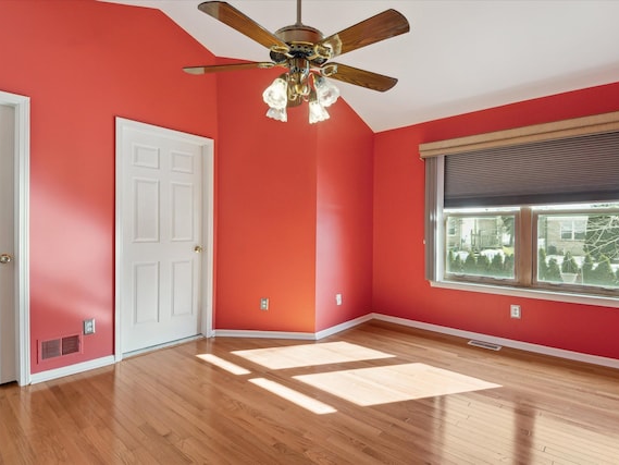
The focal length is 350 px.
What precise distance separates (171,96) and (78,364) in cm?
246

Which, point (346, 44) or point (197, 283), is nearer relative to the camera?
point (346, 44)

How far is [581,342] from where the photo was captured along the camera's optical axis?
120 inches

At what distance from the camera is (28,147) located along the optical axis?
262cm

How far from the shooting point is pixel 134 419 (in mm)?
2170

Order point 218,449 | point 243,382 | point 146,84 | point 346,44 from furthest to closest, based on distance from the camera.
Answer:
point 146,84 → point 243,382 → point 218,449 → point 346,44

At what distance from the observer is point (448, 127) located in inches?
150

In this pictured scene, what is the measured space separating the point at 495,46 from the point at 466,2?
0.51 m

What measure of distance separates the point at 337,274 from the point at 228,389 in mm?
1809

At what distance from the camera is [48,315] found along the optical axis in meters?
2.74

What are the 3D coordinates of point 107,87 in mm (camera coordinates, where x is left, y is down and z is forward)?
(1691, -1211, 3008)

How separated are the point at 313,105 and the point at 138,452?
2.02 m

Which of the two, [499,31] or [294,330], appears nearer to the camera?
[499,31]

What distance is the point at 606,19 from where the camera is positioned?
238cm

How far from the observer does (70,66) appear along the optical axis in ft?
9.23

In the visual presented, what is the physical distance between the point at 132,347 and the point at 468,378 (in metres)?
2.90

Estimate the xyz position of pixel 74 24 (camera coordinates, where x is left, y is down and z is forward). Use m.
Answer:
(1.84, -1.63, 2.82)

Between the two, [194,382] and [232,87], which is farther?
[232,87]

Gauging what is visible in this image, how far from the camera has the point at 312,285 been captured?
367 cm

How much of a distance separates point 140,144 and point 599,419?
404cm

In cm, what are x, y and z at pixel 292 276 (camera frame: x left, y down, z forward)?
(18, 46, 370)

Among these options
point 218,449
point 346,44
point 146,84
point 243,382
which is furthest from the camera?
point 146,84

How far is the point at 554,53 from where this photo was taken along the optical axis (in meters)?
2.74
